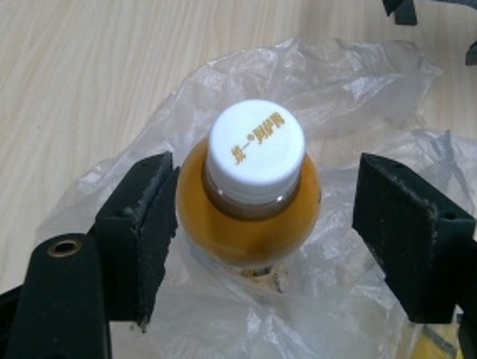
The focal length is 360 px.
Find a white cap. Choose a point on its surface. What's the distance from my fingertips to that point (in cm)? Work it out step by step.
Where the fingertips would meet: at (265, 181), depth ≈ 11.4 cm
White cap: at (256, 143), depth ≈ 10.9 cm
Forward = object depth - fingertip depth = 10.9 - 11.4 = -0.5 cm
Right of the fingertips ≈ -0.3 cm
Down from the fingertips ≈ -1.2 cm
Total distance = √(forward² + right² + down²) = √((-0.5)² + (-0.3)² + (-1.2)²) = 1.3 cm
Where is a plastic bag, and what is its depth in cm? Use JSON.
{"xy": [350, 86], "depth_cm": 28.0}
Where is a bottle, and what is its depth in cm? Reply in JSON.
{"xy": [248, 195], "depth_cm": 11.2}
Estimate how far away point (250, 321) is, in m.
0.167
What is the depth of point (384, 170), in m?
0.086
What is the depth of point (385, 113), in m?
0.295
